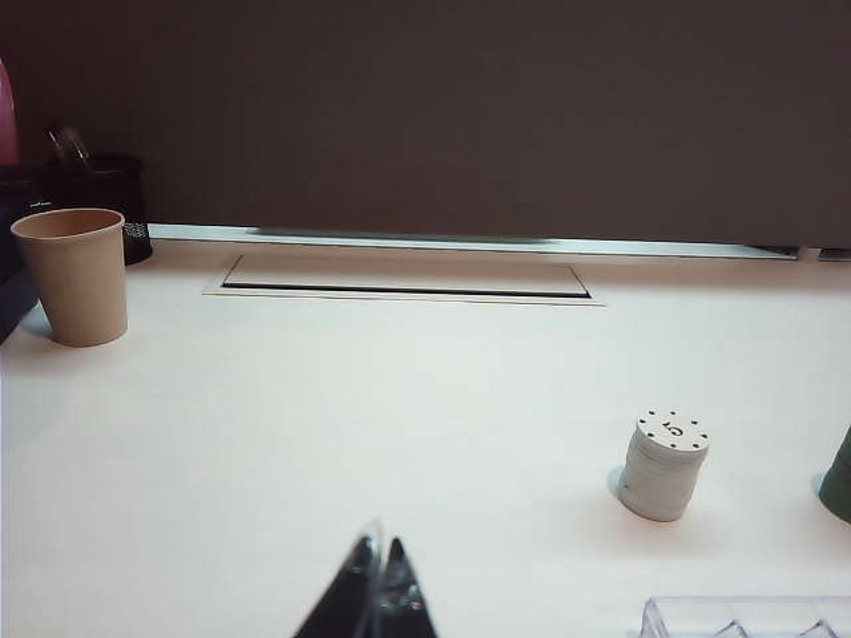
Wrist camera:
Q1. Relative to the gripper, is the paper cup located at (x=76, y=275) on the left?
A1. yes

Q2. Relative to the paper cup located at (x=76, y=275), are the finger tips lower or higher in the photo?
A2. The finger tips are lower in the photo.

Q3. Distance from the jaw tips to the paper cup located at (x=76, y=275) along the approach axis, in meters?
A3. 0.343 m along the approach axis.

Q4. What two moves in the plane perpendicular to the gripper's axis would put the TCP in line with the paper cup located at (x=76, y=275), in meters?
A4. Move the gripper 0.261 m left and 0.110 m down.

